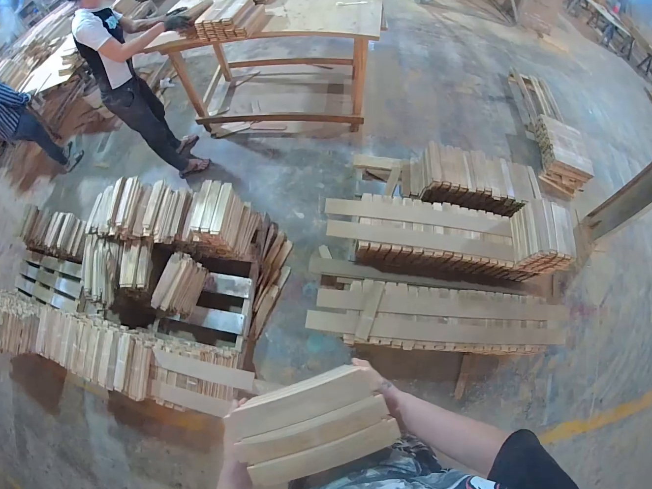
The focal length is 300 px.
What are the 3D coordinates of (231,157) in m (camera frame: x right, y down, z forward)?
(-0.605, -0.577, 1.855)

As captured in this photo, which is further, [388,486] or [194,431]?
[194,431]

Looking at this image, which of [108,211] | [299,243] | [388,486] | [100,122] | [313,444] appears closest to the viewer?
[388,486]

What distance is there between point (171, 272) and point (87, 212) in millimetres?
1368

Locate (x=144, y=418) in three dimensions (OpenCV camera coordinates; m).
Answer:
(-0.987, 0.975, 1.258)

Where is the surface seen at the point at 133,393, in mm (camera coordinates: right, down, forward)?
(-731, 581, 892)

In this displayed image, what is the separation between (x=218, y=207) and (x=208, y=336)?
78.4cm

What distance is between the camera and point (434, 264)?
1372mm

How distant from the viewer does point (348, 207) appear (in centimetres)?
130.7

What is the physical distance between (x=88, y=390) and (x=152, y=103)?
180.0cm

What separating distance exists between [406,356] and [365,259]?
1.744 ft

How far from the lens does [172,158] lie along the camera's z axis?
154.5cm

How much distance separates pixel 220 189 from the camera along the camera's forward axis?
4.057 feet

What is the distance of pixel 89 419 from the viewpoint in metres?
1.25

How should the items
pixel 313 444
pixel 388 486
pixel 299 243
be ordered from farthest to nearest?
pixel 299 243
pixel 313 444
pixel 388 486

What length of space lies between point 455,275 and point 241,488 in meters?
1.30

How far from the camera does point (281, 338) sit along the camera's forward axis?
4.750ft

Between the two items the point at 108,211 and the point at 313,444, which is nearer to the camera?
the point at 313,444

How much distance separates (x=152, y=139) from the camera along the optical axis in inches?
53.89

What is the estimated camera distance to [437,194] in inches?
55.77

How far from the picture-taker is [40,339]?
0.92m

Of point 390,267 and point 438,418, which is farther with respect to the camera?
point 390,267

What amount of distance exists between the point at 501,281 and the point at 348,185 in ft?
3.31
